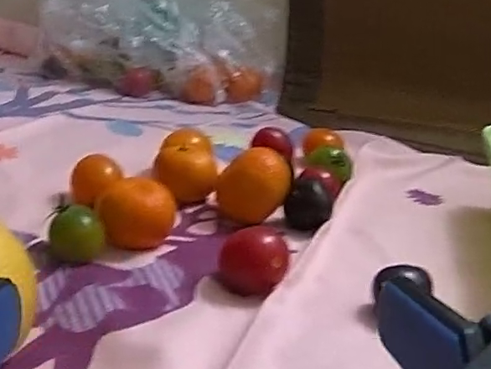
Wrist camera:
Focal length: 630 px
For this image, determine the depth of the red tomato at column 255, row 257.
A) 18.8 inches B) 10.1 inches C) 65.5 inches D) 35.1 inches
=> B
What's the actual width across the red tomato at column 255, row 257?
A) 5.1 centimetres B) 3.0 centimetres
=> B
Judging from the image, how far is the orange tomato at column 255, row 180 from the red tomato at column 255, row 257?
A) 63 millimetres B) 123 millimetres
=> A
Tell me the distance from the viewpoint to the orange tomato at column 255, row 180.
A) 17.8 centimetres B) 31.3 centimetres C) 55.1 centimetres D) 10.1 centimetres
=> B
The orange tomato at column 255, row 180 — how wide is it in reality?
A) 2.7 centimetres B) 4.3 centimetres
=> B
